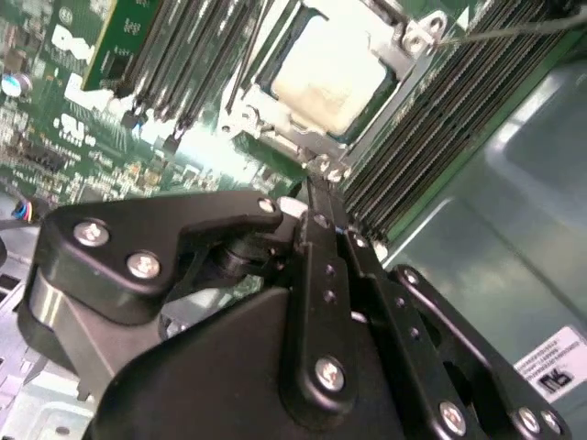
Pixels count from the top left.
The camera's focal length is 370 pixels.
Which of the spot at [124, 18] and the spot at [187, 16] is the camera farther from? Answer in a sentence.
Given the spot at [124, 18] and the spot at [187, 16], the farther one from the lens is the spot at [187, 16].
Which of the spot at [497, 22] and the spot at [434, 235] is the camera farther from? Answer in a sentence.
Given the spot at [497, 22] and the spot at [434, 235], the farther one from the lens is the spot at [434, 235].
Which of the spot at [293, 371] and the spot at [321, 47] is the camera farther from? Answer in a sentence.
Given the spot at [293, 371] and the spot at [321, 47], the farther one from the lens is the spot at [321, 47].
